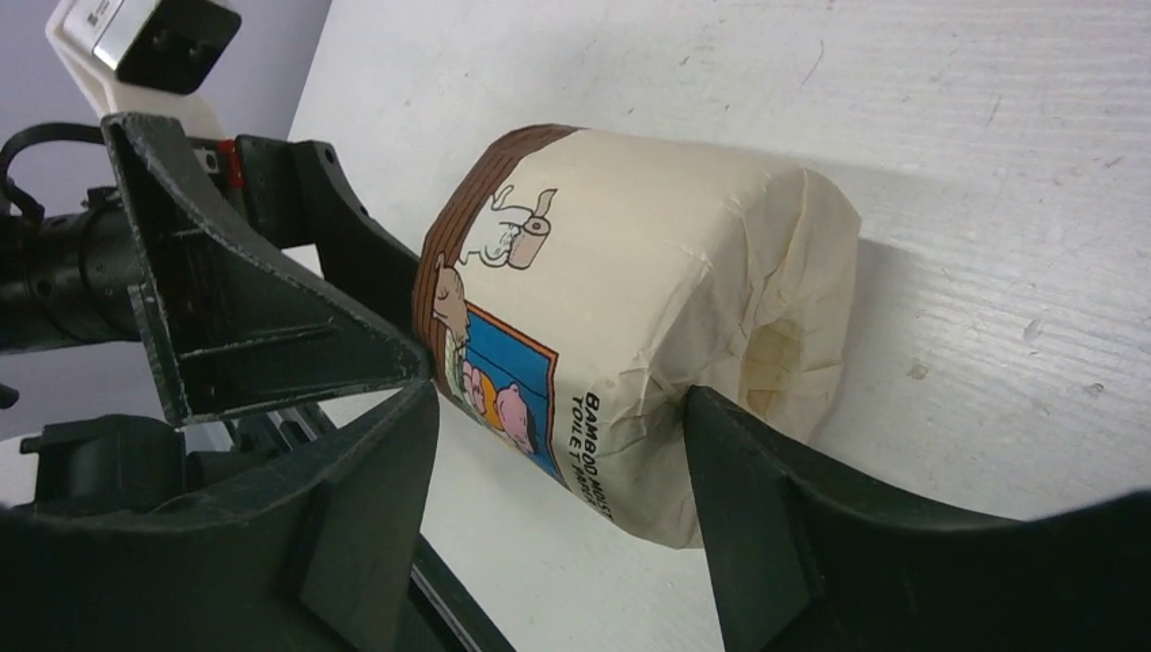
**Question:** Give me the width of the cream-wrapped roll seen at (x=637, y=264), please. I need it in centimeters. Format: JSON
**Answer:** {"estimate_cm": 13.9}

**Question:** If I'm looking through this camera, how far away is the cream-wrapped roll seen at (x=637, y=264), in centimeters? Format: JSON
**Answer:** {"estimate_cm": 14.2}

